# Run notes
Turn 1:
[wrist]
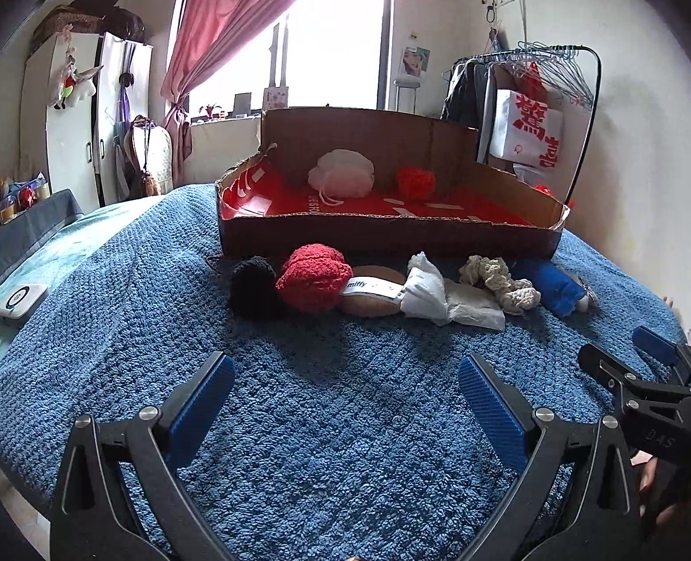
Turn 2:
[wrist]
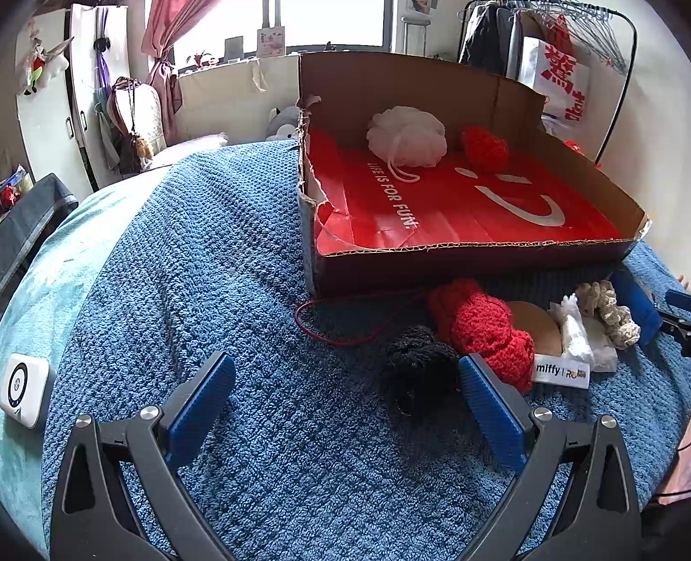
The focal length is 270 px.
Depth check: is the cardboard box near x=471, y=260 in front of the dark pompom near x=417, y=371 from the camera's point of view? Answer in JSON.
{"answer": false}
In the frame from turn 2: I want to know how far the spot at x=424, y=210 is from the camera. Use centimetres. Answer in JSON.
{"answer_cm": 22.6}
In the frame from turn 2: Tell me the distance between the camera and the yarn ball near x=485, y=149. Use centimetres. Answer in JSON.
{"answer_cm": 29.0}
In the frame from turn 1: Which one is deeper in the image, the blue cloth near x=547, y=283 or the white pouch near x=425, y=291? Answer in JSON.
{"answer": "blue cloth"}
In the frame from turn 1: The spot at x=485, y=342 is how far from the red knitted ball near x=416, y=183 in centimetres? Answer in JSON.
{"answer_cm": 29.8}
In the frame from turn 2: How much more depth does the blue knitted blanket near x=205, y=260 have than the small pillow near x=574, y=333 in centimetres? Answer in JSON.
{"answer_cm": 6.5}
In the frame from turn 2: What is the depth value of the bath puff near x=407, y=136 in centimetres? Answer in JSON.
{"answer_cm": 26.3}
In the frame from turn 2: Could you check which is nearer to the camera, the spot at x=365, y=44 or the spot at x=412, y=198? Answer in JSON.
{"answer": "spot at x=412, y=198"}
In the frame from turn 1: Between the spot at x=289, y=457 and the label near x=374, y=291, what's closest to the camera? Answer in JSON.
{"answer": "spot at x=289, y=457"}
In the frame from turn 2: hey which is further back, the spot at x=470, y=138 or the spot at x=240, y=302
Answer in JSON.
{"answer": "spot at x=470, y=138"}
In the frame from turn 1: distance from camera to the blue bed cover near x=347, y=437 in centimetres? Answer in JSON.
{"answer_cm": 9.7}
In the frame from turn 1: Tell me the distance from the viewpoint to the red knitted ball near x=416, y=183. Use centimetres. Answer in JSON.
{"answer_cm": 38.4}
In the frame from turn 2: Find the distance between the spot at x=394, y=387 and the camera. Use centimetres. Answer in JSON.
{"answer_cm": 10.3}
